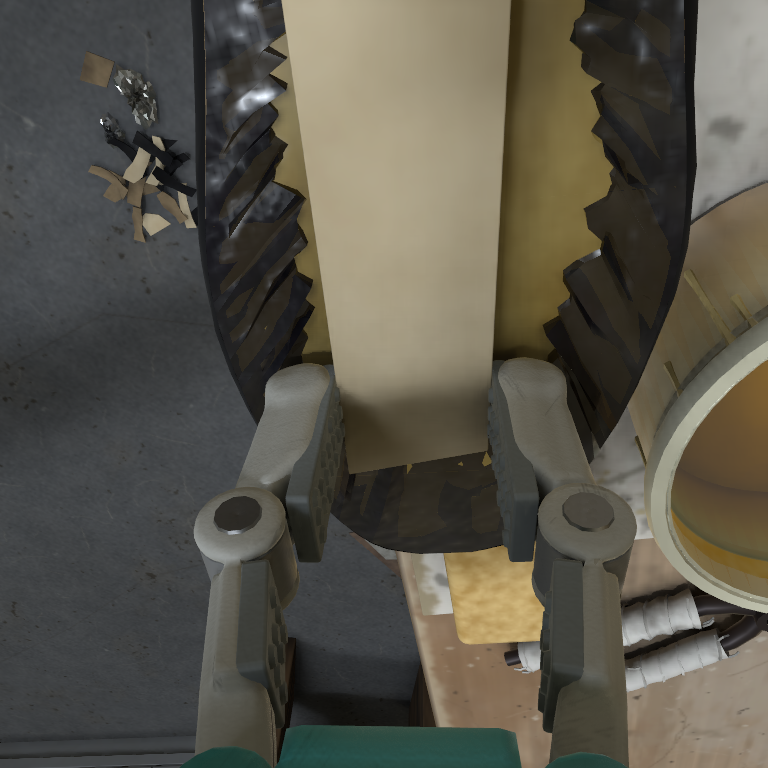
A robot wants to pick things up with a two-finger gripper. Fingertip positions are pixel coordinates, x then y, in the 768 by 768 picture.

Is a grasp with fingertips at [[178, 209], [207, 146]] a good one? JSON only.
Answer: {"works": false, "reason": "slips"}

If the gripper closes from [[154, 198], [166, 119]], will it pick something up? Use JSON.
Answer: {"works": true}

